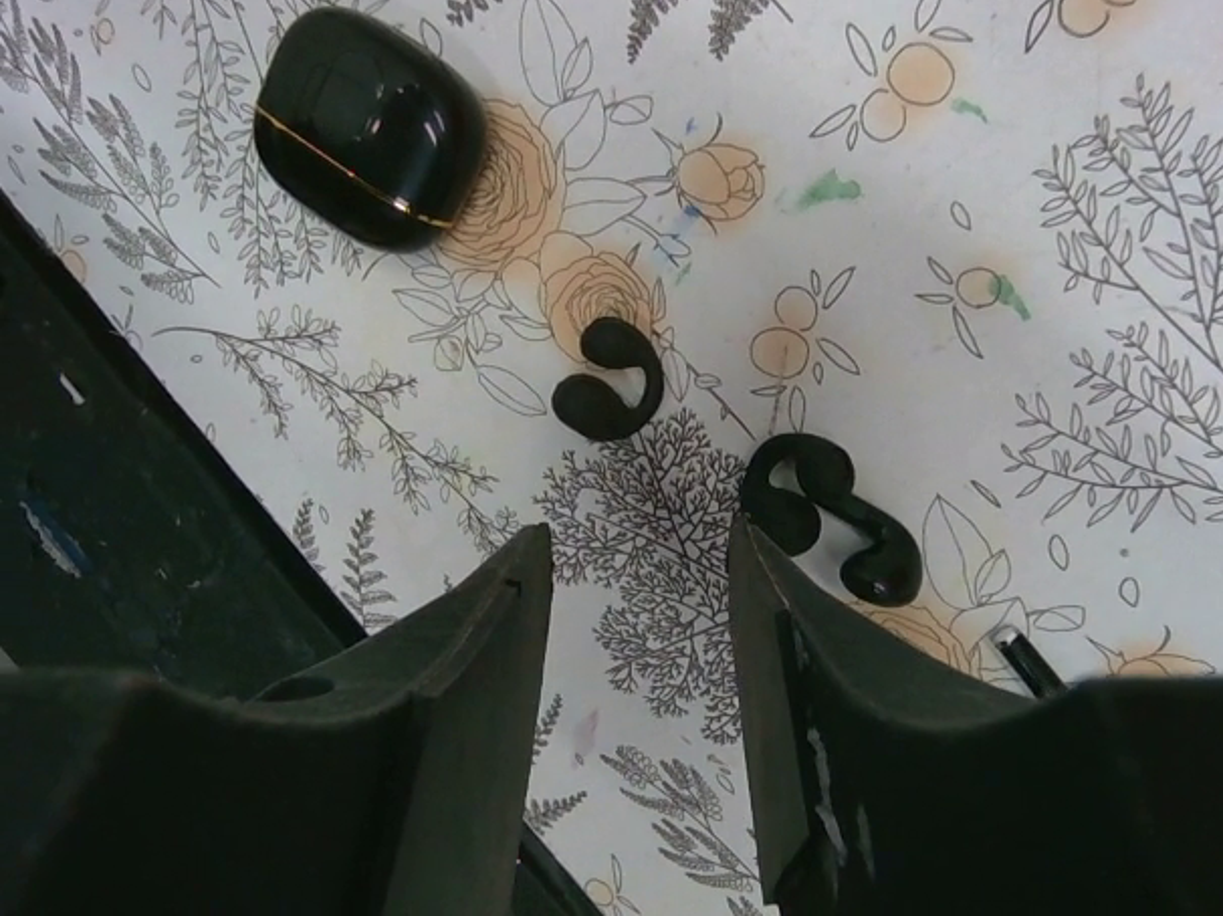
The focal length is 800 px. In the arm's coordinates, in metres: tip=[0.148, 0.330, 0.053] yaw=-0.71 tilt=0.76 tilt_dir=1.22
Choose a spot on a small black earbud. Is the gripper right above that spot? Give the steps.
Small black earbud: pixel (590, 406)
Where the gripper would land: (694, 495)
Error right in the picture: about -0.021 m
Error up in the picture: about 0.021 m
Picture right, in the arm's axes = (cos(yaw), sin(yaw)) = (cos(-0.71), sin(-0.71)) = (0.758, -0.652)
Picture up, in the arm's axes = (-sin(yaw), cos(yaw)) = (0.652, 0.758)
Move = error right * picture right + error up * picture up = -0.021 * (0.758, -0.652) + 0.021 * (0.652, 0.758) = (-0.002, 0.030) m
Goal = tip + move = (0.148, 0.330) + (-0.002, 0.030) = (0.146, 0.360) m
Distance to move = sqrt((-0.002)^2 + 0.030^2) = 0.030 m
Lined up (within 0.02 m)? 0.030 >= 0.02, so no
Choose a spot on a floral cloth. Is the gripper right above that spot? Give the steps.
Floral cloth: pixel (935, 208)
Where the gripper would land: (694, 495)
Error right in the picture: about 0.050 m
Error up in the picture: about 0.063 m
Picture right, in the arm's axes = (cos(yaw), sin(yaw)) = (cos(-0.71), sin(-0.71)) = (0.758, -0.652)
Picture up, in the arm's axes = (-sin(yaw), cos(yaw)) = (0.652, 0.758)
Move = error right * picture right + error up * picture up = 0.050 * (0.758, -0.652) + 0.063 * (0.652, 0.758) = (0.079, 0.015) m
Goal = tip + move = (0.148, 0.330) + (0.079, 0.015) = (0.227, 0.345) m
Distance to move = sqrt(0.079^2 + 0.015^2) = 0.080 m
Lined up (within 0.02 m)? 0.080 >= 0.02, so no
